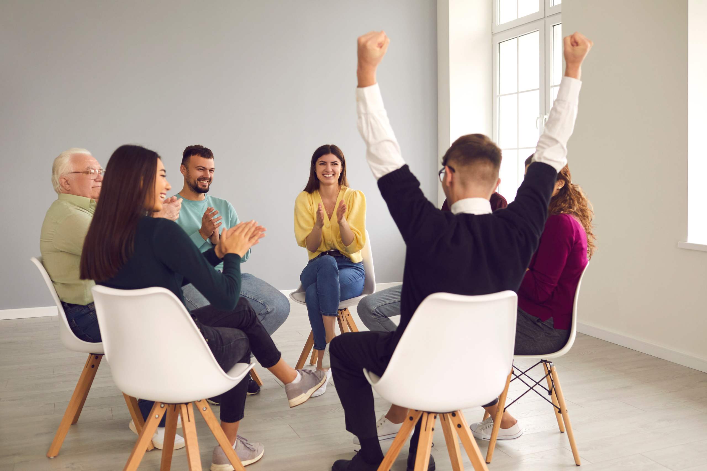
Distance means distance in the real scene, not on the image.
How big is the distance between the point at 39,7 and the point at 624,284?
4.95m

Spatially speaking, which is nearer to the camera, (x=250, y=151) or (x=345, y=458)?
(x=345, y=458)

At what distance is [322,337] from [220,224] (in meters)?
0.82

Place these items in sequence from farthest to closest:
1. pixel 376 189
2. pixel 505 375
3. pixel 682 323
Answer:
pixel 376 189
pixel 682 323
pixel 505 375

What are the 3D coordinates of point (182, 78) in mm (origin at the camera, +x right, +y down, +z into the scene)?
(-1529, -1405, 5027)

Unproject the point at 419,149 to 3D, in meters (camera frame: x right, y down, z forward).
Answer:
(0.68, -0.89, 5.81)

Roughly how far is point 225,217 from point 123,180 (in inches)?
58.9

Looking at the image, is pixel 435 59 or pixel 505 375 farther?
pixel 435 59

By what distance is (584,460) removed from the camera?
2.17 metres

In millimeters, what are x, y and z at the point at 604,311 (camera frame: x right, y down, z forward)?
(1721, 521, 3865)

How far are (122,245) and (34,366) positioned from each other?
2.31 metres

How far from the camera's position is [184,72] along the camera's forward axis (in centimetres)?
503

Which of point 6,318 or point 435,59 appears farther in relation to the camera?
point 435,59

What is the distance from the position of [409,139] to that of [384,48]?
4439 millimetres

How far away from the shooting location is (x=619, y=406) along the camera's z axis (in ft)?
8.78

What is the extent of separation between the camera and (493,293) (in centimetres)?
150

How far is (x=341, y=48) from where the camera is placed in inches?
214

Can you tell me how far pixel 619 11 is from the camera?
12.1 ft

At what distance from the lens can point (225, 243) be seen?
1.81 metres

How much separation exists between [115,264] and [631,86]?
330 cm

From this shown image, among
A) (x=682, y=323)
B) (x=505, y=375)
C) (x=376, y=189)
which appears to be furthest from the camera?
(x=376, y=189)

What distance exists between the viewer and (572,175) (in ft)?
13.2

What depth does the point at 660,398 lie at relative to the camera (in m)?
2.78
